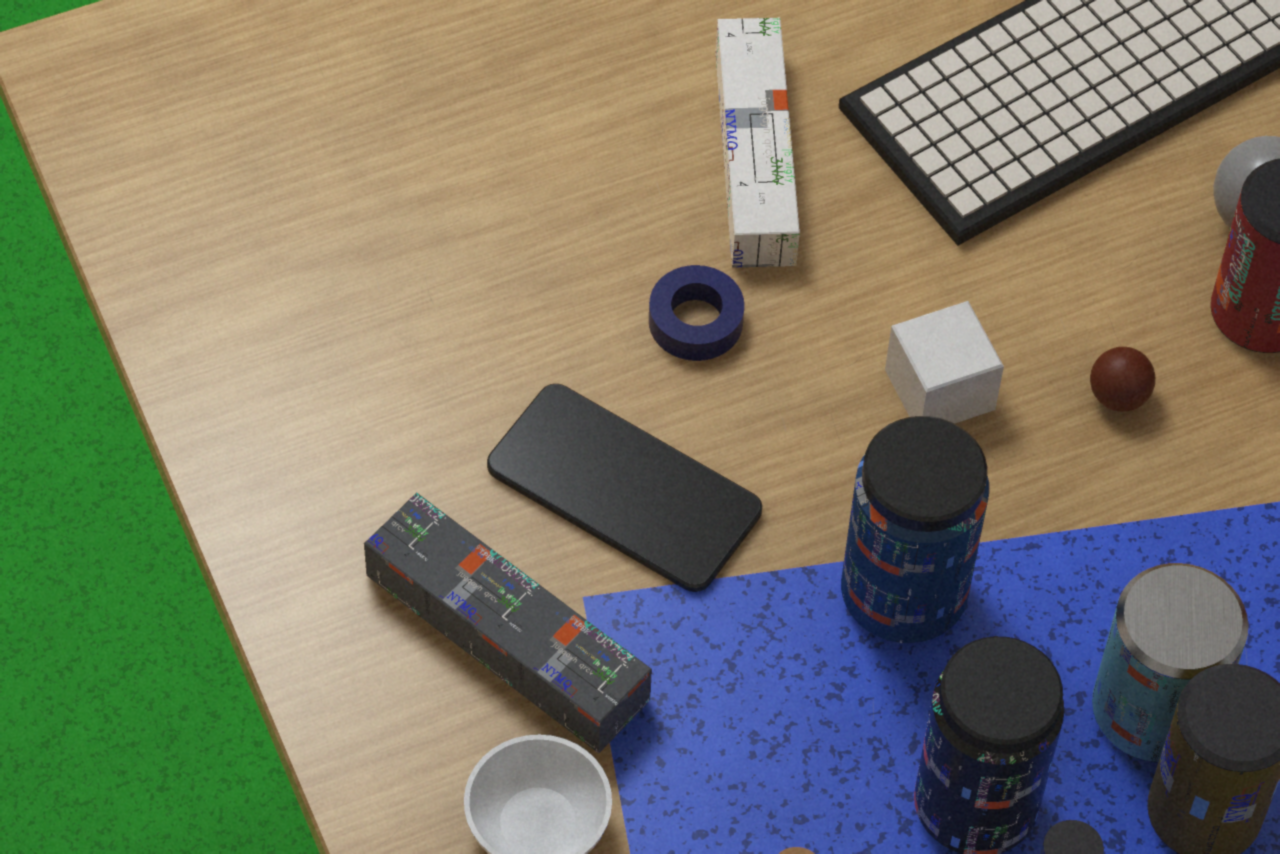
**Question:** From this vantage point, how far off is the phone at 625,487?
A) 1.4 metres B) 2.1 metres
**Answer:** B) 2.1 metres

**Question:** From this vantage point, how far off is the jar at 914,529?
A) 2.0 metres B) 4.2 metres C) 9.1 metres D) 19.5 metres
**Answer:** A) 2.0 metres

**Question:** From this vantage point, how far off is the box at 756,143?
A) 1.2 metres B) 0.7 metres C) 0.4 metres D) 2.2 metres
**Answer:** D) 2.2 metres

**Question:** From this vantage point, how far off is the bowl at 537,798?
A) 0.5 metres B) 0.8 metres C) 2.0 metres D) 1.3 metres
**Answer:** C) 2.0 metres

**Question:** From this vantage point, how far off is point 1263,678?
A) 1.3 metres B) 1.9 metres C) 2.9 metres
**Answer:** B) 1.9 metres

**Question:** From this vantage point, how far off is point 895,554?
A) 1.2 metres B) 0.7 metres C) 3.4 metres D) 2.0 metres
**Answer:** D) 2.0 metres

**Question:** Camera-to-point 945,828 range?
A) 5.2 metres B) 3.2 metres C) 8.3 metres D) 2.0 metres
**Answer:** D) 2.0 metres

